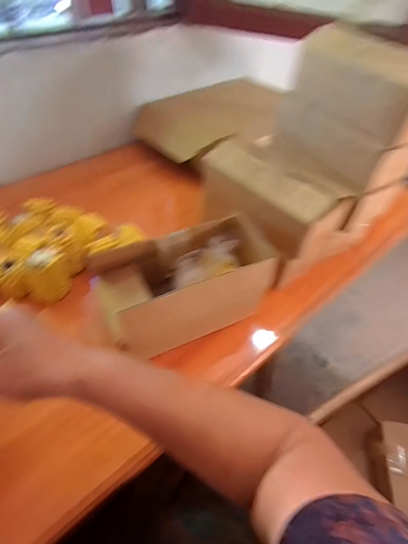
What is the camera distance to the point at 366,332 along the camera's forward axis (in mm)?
1371

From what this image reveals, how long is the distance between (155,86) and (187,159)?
11.07 inches

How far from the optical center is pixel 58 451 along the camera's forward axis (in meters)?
0.36

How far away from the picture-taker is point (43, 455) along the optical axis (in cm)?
35.7

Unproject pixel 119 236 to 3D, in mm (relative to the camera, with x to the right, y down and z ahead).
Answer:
(-141, -59, 525)

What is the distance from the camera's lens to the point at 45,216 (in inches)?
22.34

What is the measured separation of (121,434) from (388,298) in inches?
61.10

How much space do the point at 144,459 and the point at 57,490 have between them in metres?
0.09

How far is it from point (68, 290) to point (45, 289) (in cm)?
3.4

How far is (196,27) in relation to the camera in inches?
29.76

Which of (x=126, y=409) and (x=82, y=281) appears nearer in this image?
(x=126, y=409)

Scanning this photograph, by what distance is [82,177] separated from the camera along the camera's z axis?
701 mm

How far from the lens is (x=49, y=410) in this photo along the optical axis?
1.260 feet

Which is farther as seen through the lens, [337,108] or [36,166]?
[36,166]

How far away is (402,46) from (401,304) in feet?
4.49

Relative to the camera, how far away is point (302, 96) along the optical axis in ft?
1.56

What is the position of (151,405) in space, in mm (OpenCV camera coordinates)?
(-43, 111, 262)

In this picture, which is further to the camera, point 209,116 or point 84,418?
point 209,116

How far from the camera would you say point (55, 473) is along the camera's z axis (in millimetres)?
347

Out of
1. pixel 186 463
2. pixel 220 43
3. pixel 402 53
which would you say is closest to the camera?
pixel 186 463

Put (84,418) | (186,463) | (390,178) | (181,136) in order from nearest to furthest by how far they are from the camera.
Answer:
(186,463) → (84,418) → (390,178) → (181,136)

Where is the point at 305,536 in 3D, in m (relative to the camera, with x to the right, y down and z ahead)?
(0.057, 0.150, 0.179)

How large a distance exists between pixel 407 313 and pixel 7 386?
1.63 m
